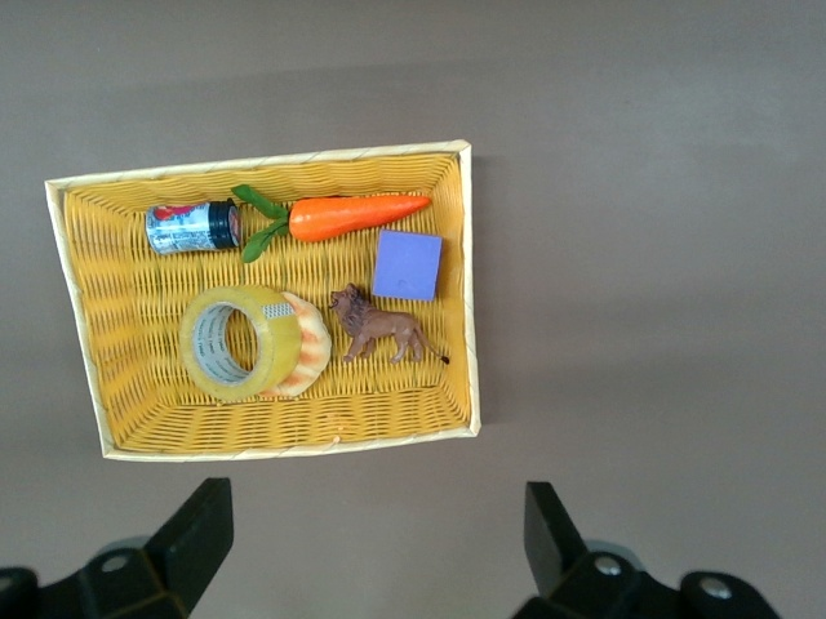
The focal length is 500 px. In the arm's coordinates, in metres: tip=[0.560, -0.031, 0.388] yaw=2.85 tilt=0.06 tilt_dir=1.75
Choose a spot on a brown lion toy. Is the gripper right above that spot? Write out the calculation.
Brown lion toy: at (365, 323)
Going straight down, the gripper lands at: (393, 310)
Offset right in the picture ≈ -0.029 m
Offset up in the picture ≈ -0.011 m
Picture right, in the arm's axes = (cos(yaw), sin(yaw)) = (cos(2.85), sin(2.85)) = (-0.958, 0.287)
Picture up, in the arm's axes = (-sin(yaw), cos(yaw)) = (-0.287, -0.958)
Move = offset right × picture right + offset up × picture up = -0.029 × (-0.958, 0.287) + (-0.011) × (-0.287, -0.958) = (0.031, 0.002) m
Goal = tip + move = (0.560, -0.031) + (0.031, 0.002) = (0.591, -0.029) m
Length of the move = √(0.031² + 0.002²) = 0.031 m
Lined up (within 0.02 m)? 0.031 ≥ 0.02, so no
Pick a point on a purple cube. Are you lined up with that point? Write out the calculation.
Purple cube: at (408, 257)
Going straight down, the gripper lands at: (393, 310)
Offset right in the picture ≈ 0.015 m
Offset up in the picture ≈ 0.058 m
Picture right, in the arm's axes = (cos(yaw), sin(yaw)) = (cos(2.85), sin(2.85)) = (-0.958, 0.287)
Picture up, in the arm's axes = (-sin(yaw), cos(yaw)) = (-0.287, -0.958)
Move = offset right × picture right + offset up × picture up = 0.015 × (-0.958, 0.287) + 0.058 × (-0.287, -0.958) = (-0.031, -0.051) m
Goal = tip + move = (0.560, -0.031) + (-0.031, -0.051) = (0.529, -0.082) m
Length of the move = √((-0.031)² + (-0.051)²) = 0.060 m
Lined up (within 0.02 m)? 0.060 ≥ 0.02, so no
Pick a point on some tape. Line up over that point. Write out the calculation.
Tape: at (211, 364)
Going straight down, the gripper lands at: (393, 310)
Offset right in the picture ≈ -0.186 m
Offset up in the picture ≈ -0.048 m
Picture right, in the arm's axes = (cos(yaw), sin(yaw)) = (cos(2.85), sin(2.85)) = (-0.958, 0.287)
Picture up, in the arm's axes = (-sin(yaw), cos(yaw)) = (-0.287, -0.958)
Move = offset right × picture right + offset up × picture up = -0.186 × (-0.958, 0.287) + (-0.048) × (-0.287, -0.958) = (0.192, -0.007) m
Goal = tip + move = (0.560, -0.031) + (0.192, -0.007) = (0.752, -0.038) m
Length of the move = √(0.192² + (-0.007)²) = 0.192 m
Already lined up (within 0.02 m)? 0.192 ≥ 0.02, so no
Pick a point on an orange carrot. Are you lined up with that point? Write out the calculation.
Orange carrot: at (316, 218)
Going straight down, the gripper lands at: (393, 310)
Offset right in the picture ≈ -0.074 m
Offset up in the picture ≈ 0.096 m
Picture right, in the arm's axes = (cos(yaw), sin(yaw)) = (cos(2.85), sin(2.85)) = (-0.958, 0.287)
Picture up, in the arm's axes = (-sin(yaw), cos(yaw)) = (-0.287, -0.958)
Move = offset right × picture right + offset up × picture up = -0.074 × (-0.958, 0.287) + 0.096 × (-0.287, -0.958) = (0.043, -0.113) m
Goal = tip + move = (0.560, -0.031) + (0.043, -0.113) = (0.603, -0.144) m
Length of the move = √(0.043² + (-0.113)²) = 0.121 m
Lined up (within 0.02 m)? 0.121 ≥ 0.02, so no
